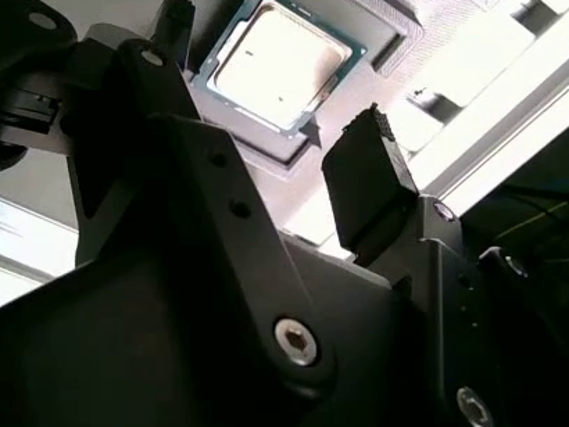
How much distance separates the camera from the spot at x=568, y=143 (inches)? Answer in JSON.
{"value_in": 49.0}

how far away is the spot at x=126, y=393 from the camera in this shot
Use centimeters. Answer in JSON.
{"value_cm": 6.1}

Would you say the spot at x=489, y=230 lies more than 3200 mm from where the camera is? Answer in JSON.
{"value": false}

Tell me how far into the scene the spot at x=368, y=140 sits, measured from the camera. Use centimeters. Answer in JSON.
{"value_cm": 14.9}

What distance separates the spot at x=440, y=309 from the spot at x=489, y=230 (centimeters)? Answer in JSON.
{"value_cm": 139.9}

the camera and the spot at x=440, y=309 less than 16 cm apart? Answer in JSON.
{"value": true}

